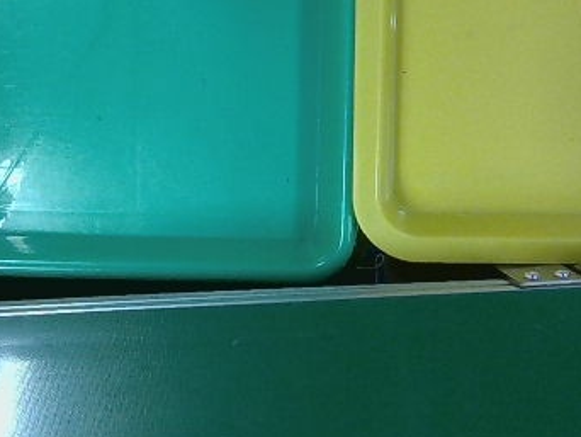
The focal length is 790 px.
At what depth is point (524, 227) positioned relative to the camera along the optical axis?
44.7 cm

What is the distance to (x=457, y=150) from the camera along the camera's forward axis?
456 mm

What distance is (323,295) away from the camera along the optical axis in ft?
1.318

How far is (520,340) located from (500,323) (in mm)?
13

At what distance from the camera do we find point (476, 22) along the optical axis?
1.461 feet

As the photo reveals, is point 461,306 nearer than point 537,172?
Yes

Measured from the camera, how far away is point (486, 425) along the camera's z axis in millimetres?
411

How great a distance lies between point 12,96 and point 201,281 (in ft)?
0.505

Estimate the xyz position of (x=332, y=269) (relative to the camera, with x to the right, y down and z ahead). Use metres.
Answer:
(0.023, 0.028, 0.443)

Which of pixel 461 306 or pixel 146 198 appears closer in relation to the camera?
pixel 461 306

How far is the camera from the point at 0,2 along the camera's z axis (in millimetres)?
441

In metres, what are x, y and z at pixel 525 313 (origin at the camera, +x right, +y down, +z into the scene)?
(0.116, 0.047, 0.401)

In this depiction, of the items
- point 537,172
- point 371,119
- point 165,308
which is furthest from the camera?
point 537,172

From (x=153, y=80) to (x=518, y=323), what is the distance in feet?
0.777

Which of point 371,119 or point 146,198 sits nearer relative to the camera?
point 371,119

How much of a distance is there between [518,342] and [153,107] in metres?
0.234

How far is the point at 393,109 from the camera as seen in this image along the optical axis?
0.443 meters

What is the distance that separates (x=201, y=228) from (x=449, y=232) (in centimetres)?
14.1

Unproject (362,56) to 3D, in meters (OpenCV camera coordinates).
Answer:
(0.039, -0.087, 0.423)

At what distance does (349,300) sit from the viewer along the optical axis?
1.309ft

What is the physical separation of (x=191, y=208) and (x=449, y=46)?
0.568 feet

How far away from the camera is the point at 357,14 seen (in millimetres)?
421

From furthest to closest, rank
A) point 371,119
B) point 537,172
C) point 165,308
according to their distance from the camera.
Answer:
point 537,172, point 371,119, point 165,308
